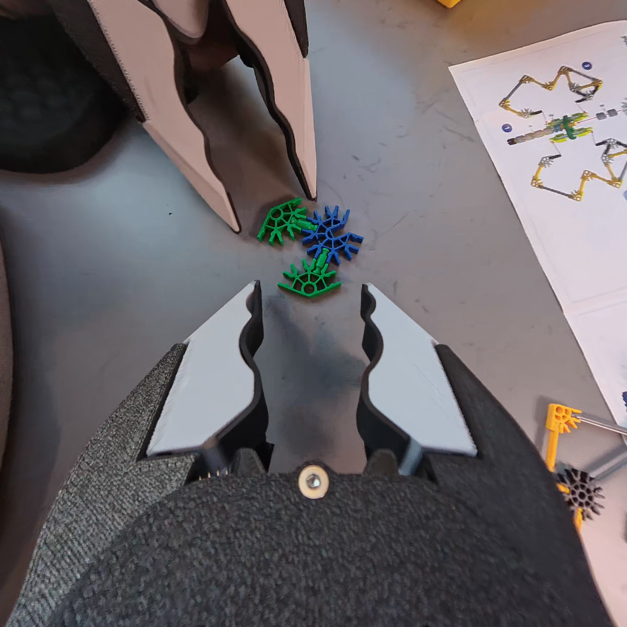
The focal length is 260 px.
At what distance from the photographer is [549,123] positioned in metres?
0.18

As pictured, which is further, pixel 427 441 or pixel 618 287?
pixel 618 287

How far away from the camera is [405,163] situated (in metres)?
0.18

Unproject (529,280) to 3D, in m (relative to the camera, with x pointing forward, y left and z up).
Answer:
(0.162, -0.133, 0.020)

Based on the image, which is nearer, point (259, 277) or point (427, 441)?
point (427, 441)

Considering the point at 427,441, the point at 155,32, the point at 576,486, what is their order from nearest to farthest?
the point at 427,441, the point at 155,32, the point at 576,486

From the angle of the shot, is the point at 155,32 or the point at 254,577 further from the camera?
the point at 155,32

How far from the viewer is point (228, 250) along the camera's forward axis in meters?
0.17

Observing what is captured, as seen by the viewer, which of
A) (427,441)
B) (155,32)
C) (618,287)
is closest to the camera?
(427,441)

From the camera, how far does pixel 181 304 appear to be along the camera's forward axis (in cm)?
16.1

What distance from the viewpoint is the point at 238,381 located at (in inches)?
3.07

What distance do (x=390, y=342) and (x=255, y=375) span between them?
1.87 inches

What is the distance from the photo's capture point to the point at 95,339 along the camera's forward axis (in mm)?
157

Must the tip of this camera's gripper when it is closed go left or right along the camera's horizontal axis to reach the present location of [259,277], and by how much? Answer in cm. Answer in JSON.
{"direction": "left", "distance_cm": 3.3}

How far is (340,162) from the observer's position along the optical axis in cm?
17.8

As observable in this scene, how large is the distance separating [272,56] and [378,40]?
0.422ft

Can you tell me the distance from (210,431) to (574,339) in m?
0.20

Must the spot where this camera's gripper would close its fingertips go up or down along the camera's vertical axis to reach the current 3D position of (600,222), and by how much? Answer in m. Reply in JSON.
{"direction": "up", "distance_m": 0.043}

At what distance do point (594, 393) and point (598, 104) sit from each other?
196 millimetres

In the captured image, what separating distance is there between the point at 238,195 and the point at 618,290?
243 millimetres

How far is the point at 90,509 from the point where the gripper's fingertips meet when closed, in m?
0.12

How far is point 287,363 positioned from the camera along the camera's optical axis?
0.15 metres

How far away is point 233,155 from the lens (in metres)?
0.18

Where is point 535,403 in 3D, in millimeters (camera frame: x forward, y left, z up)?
(148, -125, -51)

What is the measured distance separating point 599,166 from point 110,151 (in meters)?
0.33

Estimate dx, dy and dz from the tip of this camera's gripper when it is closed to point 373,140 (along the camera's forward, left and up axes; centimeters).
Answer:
(2.8, -4.1, 10.4)

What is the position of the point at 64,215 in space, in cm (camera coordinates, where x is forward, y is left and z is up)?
(17.2, 16.3, 6.4)
